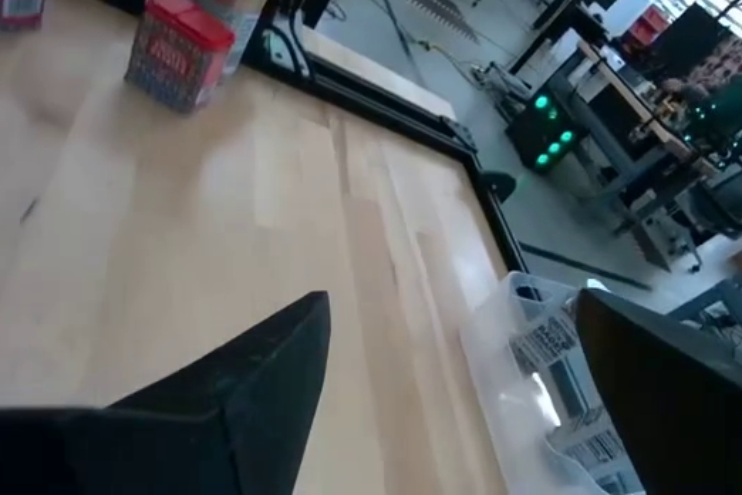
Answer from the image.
From where the picture was taken, the small red boxy spice pack near x=184, y=40 is about 0.385 metres away.
Horizontally, the small red boxy spice pack near x=184, y=40 is offset from the gripper to the left.
To be aimed dead at the small red boxy spice pack near x=184, y=40, I should move in my camera view up.
